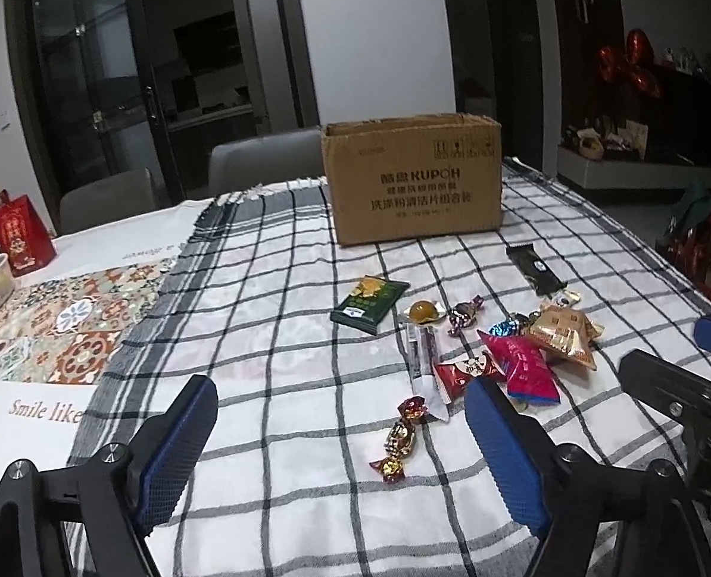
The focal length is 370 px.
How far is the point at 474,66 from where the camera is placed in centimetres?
303.8

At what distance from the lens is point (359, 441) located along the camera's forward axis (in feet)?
0.823

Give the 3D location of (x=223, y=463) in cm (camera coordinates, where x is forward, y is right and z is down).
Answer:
(24.0, -9.8, 13.2)

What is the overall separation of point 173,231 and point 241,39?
1.295 metres

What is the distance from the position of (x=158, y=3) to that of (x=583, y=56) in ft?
12.518

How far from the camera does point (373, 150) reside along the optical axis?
16.72 inches

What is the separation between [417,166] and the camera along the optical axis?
43.6cm

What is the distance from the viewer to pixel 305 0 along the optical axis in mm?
1117

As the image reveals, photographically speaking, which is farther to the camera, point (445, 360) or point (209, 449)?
point (445, 360)

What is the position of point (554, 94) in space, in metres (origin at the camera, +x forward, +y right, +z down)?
(2.134, 1.482, -1.412)

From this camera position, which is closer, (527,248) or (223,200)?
(527,248)

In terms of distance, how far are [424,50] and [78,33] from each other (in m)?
1.686

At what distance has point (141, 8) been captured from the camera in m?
1.075

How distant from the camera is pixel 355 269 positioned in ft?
1.473

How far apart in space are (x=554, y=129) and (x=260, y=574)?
9.693 ft

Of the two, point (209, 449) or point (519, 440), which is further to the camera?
point (209, 449)

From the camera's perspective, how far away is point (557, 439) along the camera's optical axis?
0.223 meters
